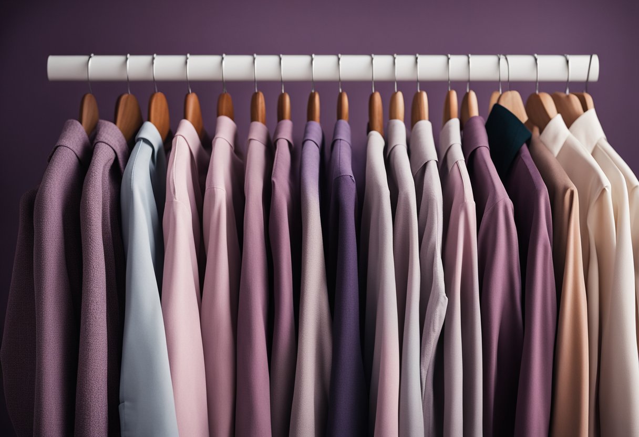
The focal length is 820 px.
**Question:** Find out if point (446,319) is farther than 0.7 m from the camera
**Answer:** Yes.

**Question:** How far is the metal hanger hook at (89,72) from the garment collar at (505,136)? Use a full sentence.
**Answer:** The garment collar at (505,136) lies at a distance from the metal hanger hook at (89,72) of about 0.76 m.

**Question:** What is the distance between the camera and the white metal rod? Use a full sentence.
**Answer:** The white metal rod lies at roughly 1.51 m from the camera.

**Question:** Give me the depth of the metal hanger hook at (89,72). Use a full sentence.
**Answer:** The distance from the camera to the metal hanger hook at (89,72) is 1.50 m.

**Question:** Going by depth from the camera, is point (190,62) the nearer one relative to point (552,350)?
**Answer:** No.

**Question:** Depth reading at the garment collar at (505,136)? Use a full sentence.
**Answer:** The distance between the lens and the garment collar at (505,136) is 1.43 m.

